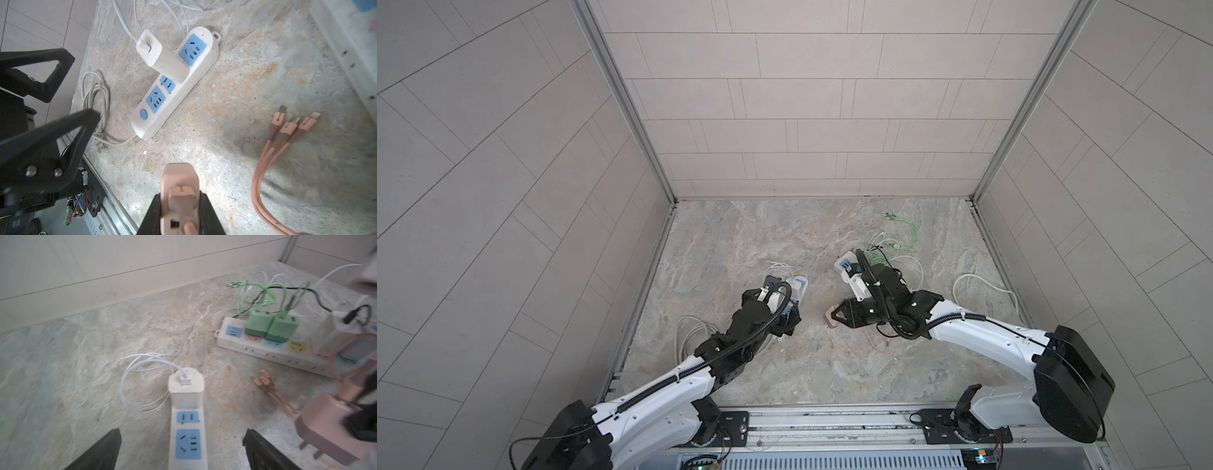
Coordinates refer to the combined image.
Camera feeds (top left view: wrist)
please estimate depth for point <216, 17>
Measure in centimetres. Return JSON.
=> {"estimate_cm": 20.6}
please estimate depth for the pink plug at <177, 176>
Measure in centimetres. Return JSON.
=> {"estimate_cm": 8.7}
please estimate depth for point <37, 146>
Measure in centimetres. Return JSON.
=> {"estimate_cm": 10.0}
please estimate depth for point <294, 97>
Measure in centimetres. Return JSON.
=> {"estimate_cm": 14.7}
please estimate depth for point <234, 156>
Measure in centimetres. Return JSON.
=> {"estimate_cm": 17.7}
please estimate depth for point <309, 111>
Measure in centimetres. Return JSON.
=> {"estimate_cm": 14.0}
